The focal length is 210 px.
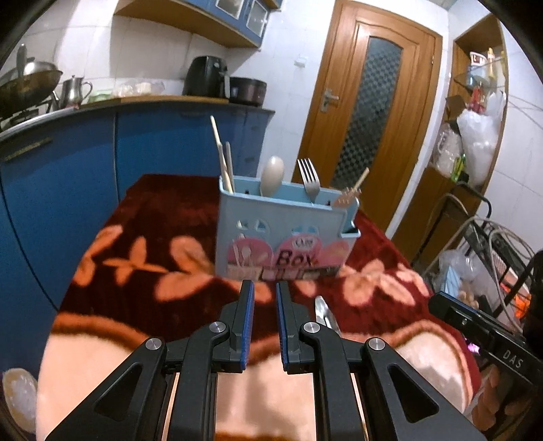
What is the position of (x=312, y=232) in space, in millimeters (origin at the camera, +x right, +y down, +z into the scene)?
(52, 0, 237)

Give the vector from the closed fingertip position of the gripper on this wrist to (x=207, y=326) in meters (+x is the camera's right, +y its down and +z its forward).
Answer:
(-0.024, 0.004, -0.052)

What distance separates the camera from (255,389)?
0.146 meters

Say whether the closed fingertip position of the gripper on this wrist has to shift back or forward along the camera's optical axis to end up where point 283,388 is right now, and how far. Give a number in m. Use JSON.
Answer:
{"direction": "forward", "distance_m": 0.020}

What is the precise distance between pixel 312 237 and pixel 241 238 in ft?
0.269

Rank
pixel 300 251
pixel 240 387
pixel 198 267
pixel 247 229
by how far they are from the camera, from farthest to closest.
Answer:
pixel 198 267
pixel 300 251
pixel 247 229
pixel 240 387

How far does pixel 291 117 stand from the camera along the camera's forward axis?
54.45 inches

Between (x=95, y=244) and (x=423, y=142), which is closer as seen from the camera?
(x=95, y=244)

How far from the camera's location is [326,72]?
3.642 feet

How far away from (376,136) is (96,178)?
1.577 metres

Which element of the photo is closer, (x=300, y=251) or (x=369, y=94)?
(x=300, y=251)

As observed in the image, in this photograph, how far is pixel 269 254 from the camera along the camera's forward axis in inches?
9.48

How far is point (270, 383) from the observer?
0.503ft

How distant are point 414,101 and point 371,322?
155.9cm

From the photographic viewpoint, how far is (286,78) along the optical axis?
4.069ft

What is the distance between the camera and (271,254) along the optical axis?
242 mm

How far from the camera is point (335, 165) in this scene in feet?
4.686

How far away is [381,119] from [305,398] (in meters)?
1.572

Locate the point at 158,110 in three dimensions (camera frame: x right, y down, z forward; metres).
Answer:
(-0.366, -0.411, 0.550)

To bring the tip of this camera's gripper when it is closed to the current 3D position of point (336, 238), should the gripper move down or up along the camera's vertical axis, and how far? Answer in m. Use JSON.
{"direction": "up", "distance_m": 0.026}

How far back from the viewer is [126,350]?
5.53 inches

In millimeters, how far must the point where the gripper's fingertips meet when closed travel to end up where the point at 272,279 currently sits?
139

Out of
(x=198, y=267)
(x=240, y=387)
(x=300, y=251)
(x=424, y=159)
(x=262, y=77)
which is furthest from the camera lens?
(x=262, y=77)

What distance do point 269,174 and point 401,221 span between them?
1.425 metres

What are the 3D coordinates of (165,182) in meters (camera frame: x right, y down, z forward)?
(-0.237, -0.117, 0.440)

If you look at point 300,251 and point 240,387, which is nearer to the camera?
point 240,387

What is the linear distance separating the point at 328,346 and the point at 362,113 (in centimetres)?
155.3
